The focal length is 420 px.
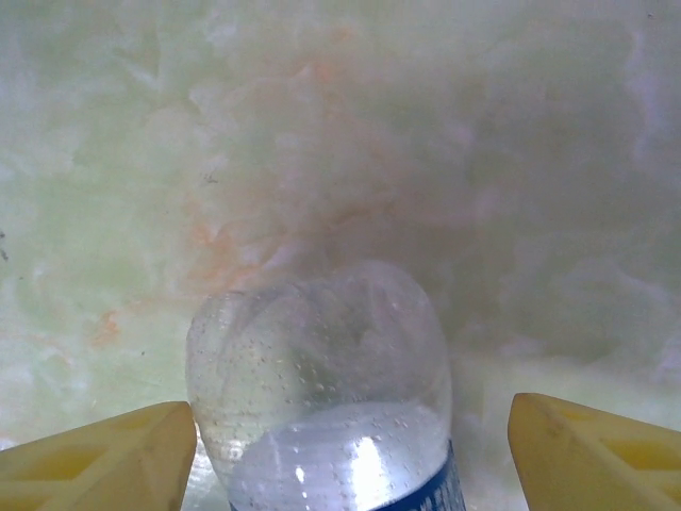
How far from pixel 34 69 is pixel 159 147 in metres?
0.06

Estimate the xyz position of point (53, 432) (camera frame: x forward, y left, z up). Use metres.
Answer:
(0.152, 0.107, -0.065)

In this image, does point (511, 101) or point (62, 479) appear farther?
point (511, 101)

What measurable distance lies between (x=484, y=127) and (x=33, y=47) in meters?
0.16

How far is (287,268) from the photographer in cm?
13.9

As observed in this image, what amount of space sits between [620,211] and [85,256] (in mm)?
181

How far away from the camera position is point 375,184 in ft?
0.44

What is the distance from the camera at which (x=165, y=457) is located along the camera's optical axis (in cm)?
8.1

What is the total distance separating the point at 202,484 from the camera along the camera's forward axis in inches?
5.68

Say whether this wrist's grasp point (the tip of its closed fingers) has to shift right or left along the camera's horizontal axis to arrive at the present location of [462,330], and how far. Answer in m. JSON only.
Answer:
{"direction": "right", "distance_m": 0.036}

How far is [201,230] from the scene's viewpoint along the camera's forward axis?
0.470ft

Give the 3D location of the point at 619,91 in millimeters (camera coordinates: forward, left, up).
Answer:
(125, -84, 50)

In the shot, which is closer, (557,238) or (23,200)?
(557,238)

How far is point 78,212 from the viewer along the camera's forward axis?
0.490 feet

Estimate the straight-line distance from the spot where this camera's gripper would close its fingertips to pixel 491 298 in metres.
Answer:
0.06

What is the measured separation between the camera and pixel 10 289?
15.3 centimetres

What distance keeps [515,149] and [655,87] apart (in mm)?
44

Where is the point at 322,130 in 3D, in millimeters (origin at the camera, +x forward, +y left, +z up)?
(137, 7, 42)

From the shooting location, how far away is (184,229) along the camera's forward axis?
0.14 metres

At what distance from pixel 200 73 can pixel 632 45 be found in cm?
13.8

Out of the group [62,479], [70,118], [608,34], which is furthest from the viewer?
[70,118]

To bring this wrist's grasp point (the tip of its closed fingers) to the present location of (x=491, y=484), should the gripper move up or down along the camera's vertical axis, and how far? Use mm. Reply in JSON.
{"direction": "down", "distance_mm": 37}

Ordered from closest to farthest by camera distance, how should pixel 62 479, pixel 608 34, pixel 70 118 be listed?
pixel 62 479 → pixel 608 34 → pixel 70 118

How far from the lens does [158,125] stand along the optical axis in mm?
145

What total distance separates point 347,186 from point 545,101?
6.7 centimetres

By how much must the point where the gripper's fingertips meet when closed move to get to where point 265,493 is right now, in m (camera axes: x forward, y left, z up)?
(0.005, 0.020, -0.020)

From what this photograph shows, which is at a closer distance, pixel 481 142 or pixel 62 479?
pixel 62 479
